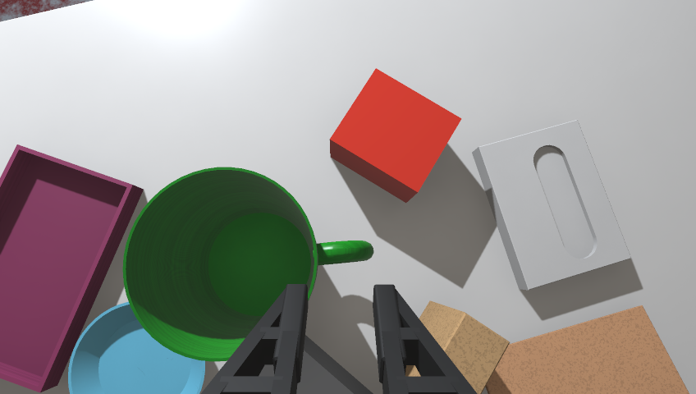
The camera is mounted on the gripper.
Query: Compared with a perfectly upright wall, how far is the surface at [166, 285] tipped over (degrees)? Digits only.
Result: 3
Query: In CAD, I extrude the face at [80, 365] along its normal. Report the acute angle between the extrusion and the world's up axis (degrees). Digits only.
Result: 47
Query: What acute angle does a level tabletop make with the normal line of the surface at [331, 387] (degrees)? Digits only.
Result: 90
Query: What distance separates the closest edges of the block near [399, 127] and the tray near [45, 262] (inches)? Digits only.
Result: 5
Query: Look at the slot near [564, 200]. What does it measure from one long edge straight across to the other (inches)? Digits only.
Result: 1
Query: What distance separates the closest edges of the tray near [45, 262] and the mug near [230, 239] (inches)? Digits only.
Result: 2
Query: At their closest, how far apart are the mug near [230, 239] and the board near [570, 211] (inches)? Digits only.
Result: 4
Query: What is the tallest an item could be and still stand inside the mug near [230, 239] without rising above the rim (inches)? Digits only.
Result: 4
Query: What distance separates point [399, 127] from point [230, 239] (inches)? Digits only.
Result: 5
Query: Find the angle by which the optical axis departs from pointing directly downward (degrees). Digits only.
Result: 10
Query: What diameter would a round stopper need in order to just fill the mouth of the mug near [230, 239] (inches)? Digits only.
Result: 3
